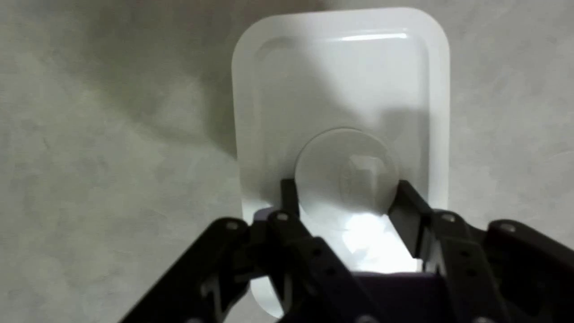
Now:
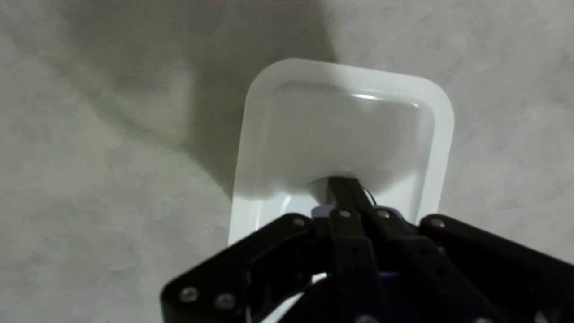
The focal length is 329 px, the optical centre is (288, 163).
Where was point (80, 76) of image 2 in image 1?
[120, 106]
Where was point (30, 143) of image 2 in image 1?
[91, 172]
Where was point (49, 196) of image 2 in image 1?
[114, 216]
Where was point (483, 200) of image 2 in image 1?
[527, 150]
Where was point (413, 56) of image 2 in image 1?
hidden
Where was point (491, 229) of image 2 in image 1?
[541, 178]
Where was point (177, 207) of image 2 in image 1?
[223, 207]
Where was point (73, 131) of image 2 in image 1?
[123, 155]
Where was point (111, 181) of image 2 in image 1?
[163, 193]
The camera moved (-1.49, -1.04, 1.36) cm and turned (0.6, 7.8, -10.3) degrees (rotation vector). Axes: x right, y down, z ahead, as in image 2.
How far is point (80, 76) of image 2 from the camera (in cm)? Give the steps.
In image 1: (120, 106)
Lens distortion: small
With the camera's turn undone = (120, 106) rotated by (-0.6, -7.8, 10.3) degrees = (74, 69)
Disparity in y = 69 - 76 = -7 px, too small to triangulate
Estimated depth ≈ 31.1 cm
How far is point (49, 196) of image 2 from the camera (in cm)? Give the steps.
In image 1: (114, 216)
Lens distortion: small
With the camera's turn undone = (114, 216) rotated by (-0.6, -7.8, 10.3) degrees = (44, 185)
Disparity in y = 185 - 196 = -11 px
Pixels from centre = 185 - 163 = 22 px
Depth = (focal length * move down - pixels from centre * move ahead) / disparity = (329 * (-1.04) - 22 * 1.36) / (-11) = (-342.16 - 29.92) / (-11) = -372.08 / (-11) = 33.8 cm
